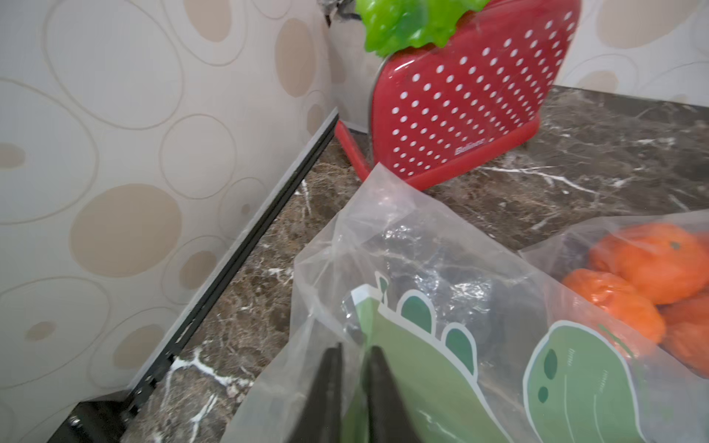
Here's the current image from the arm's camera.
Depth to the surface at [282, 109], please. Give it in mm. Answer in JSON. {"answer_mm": 420}
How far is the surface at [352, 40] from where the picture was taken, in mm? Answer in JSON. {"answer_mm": 272}
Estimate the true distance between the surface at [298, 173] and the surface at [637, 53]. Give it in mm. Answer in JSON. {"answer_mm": 576}
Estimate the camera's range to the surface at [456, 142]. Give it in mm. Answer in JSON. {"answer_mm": 309}
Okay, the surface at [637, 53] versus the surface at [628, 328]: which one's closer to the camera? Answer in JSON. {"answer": "surface at [628, 328]"}
